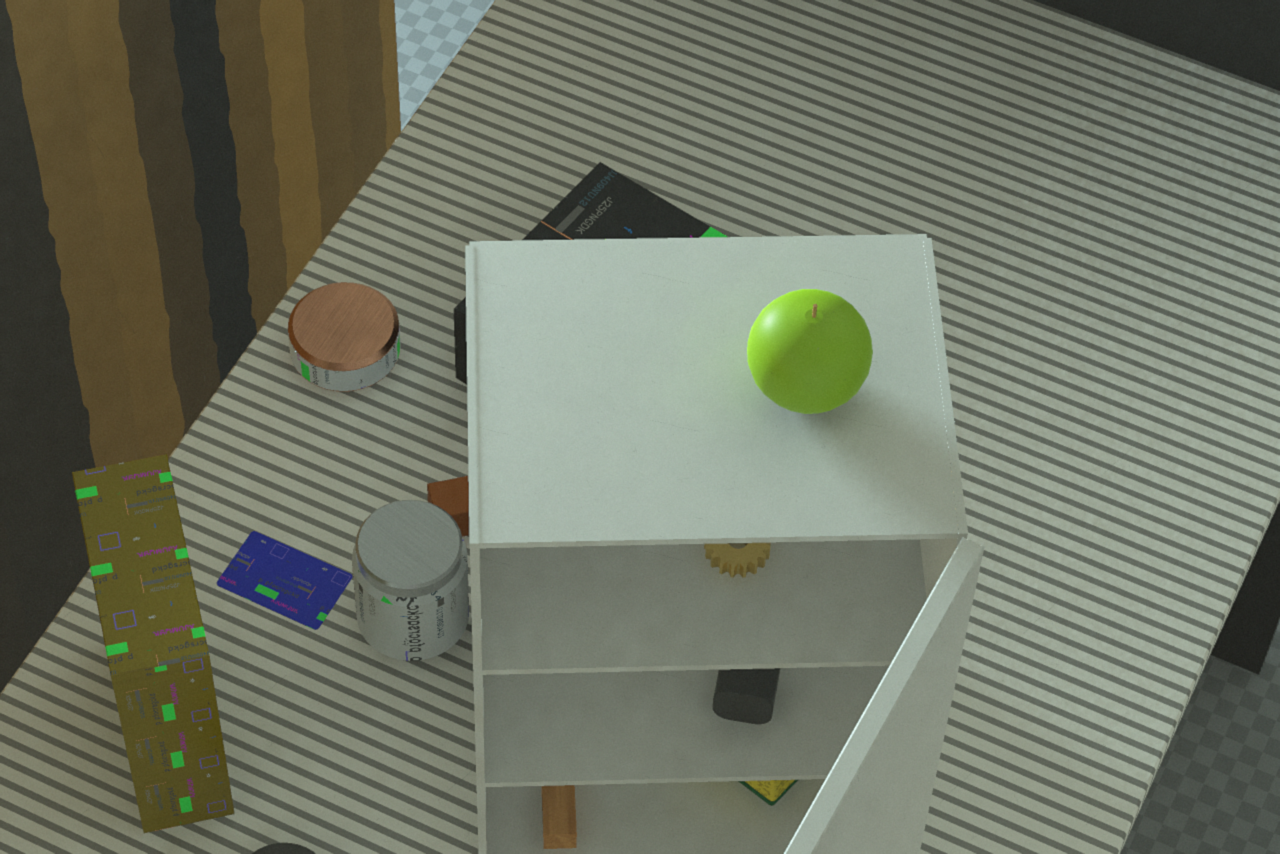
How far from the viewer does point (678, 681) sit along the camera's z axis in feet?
6.899

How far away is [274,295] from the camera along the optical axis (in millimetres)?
3112

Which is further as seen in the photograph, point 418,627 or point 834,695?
point 418,627

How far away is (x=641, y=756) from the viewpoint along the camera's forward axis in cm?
206.9

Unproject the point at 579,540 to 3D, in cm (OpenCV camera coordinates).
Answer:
(-3.5, 6.6, 182.7)

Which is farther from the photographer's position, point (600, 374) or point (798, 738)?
point (798, 738)

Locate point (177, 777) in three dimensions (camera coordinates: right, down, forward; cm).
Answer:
(-31.3, 23.7, 214.0)

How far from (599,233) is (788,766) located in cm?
51.2

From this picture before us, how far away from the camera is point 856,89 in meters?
2.609

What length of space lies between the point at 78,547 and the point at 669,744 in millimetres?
988

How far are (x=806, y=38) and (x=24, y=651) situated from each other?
90.8 centimetres

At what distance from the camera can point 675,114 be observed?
2.587 meters

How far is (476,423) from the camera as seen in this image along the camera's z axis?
1873mm

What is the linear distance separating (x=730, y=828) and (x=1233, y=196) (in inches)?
28.27

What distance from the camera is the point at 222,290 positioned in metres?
2.983

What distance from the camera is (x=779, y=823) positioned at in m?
2.203

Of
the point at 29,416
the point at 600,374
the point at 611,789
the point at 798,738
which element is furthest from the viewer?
the point at 29,416

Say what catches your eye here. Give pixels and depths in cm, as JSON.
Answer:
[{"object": "plug", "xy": [746, 694], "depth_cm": 205.7}, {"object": "can", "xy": [344, 336], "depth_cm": 240.2}]
